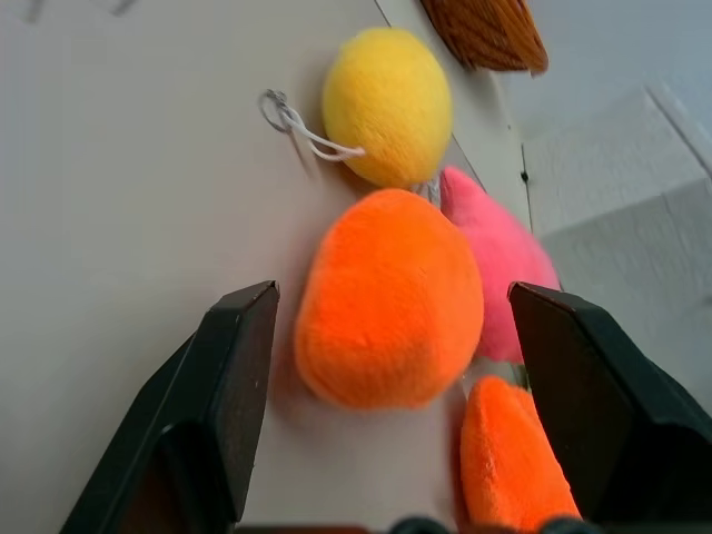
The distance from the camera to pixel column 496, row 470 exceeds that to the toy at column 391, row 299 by 4.7 centimetres.
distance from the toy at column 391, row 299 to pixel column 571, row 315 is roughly 5.1 centimetres
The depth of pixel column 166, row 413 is 6.1 centimetres.
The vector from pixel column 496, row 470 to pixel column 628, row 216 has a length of 36.9 centimetres.
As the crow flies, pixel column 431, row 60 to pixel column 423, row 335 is 14.2 centimetres.
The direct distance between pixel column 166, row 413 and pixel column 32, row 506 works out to 3.9 centimetres.
